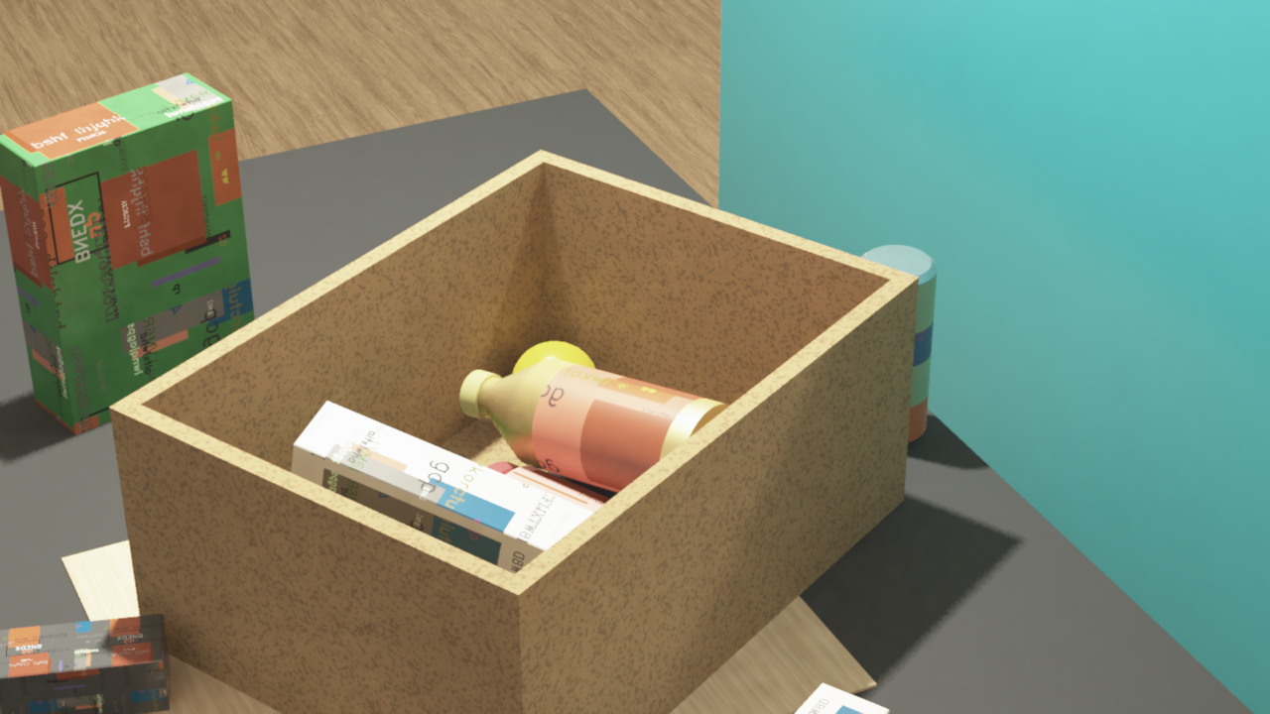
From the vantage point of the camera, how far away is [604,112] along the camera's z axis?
81.86 inches

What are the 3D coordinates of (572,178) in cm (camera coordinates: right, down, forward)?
(-4.2, -12.1, 161.6)

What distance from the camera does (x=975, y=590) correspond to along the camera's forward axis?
1498 mm

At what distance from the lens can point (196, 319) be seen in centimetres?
168.1

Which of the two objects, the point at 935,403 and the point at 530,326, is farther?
the point at 935,403

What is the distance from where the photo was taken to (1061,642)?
1454 millimetres

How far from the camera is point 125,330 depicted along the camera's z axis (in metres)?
1.64

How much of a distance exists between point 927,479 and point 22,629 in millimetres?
596

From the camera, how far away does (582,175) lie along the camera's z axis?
160.9 cm

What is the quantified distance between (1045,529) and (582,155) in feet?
2.04

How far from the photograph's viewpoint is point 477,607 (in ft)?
4.07

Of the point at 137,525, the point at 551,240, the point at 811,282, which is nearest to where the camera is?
the point at 137,525

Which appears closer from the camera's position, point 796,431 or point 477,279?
point 796,431

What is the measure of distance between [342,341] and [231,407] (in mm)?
99

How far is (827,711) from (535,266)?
44.8 cm

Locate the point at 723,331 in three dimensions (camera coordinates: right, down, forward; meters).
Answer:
(0.059, -0.017, 1.593)

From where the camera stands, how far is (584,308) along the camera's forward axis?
1.66m
